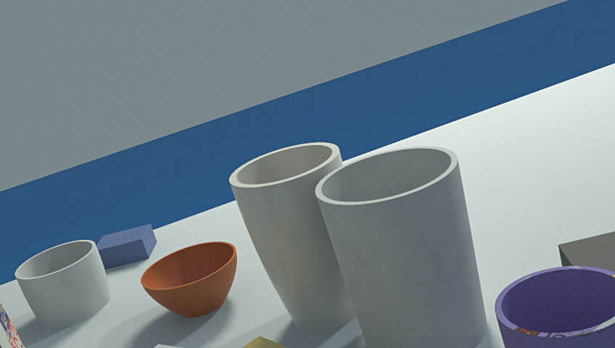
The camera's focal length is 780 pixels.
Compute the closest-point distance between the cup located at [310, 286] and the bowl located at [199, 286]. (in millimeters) roughly 51mm
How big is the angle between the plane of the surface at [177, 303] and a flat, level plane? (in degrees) roughly 63 degrees
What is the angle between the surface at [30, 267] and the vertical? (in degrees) roughly 0 degrees
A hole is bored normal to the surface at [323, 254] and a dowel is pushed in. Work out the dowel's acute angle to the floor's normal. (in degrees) roughly 83 degrees
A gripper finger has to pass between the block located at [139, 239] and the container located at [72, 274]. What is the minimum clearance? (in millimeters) roughly 44mm
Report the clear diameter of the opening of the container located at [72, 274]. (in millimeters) roughly 70mm
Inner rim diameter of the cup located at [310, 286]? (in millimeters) roughly 73mm
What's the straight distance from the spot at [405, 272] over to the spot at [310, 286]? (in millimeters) roughly 104mm
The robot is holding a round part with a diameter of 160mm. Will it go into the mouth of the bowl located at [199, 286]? nope
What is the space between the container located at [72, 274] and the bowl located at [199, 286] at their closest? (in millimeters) roughly 68mm
